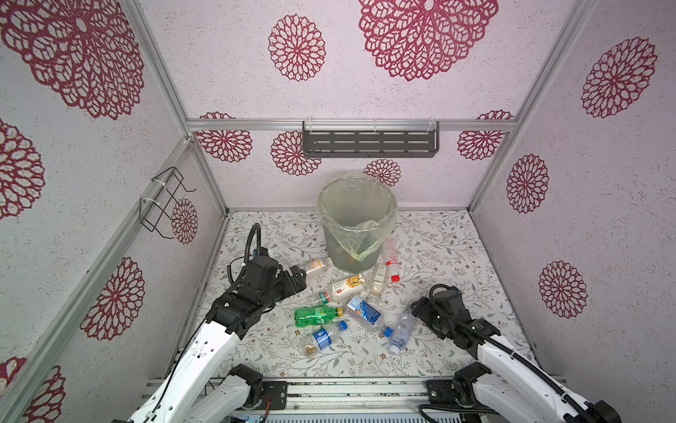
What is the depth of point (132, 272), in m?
0.724
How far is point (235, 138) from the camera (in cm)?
100.3
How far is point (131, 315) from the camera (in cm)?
72.3
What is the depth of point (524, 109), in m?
0.897
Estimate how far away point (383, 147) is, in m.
0.950
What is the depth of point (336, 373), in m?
0.795
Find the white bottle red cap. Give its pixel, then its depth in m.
(389, 250), 1.020 m
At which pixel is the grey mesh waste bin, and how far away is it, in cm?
(357, 219), 80.9 cm
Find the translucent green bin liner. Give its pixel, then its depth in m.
(366, 207), 0.970 m
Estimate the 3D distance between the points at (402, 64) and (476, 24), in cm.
21.3
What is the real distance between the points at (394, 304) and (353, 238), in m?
0.311
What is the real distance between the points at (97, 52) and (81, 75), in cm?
8.9
